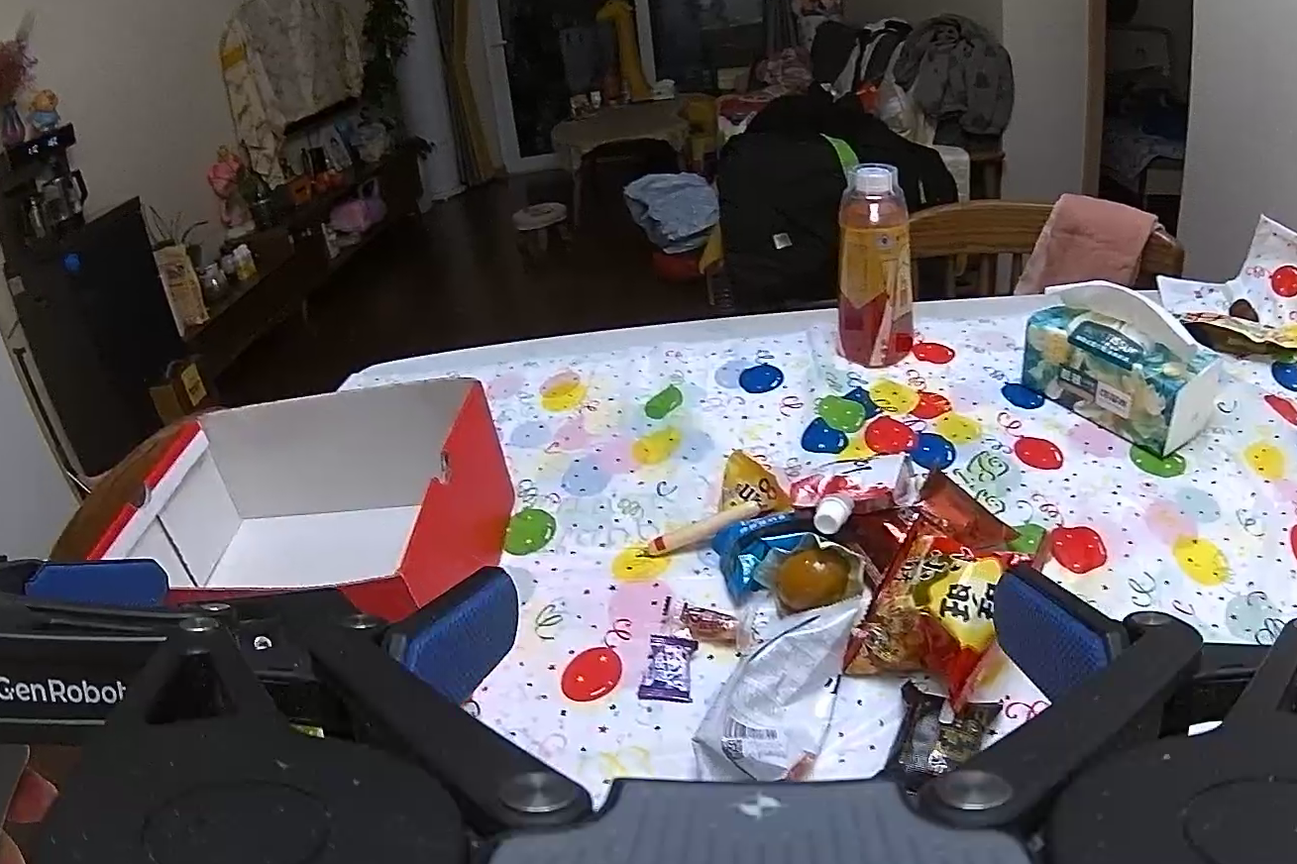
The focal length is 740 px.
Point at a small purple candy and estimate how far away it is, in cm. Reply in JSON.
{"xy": [666, 668], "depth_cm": 40.2}
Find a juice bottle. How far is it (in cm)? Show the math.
Position in the image: (876, 281)
Opposite edges: (875, 162), (875, 367)
Apparent span = 367 - 162 = 205 px
Physical span ~ 18.9 cm
Depth = focal length * physical span / apparent span = 740 * 18.9 / 205 = 68.2 cm
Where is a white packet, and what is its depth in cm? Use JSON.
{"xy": [775, 685], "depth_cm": 36.6}
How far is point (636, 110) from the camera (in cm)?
389.1
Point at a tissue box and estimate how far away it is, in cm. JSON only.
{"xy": [1115, 366], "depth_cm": 53.9}
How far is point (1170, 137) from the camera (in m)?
3.130
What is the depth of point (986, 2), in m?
2.053
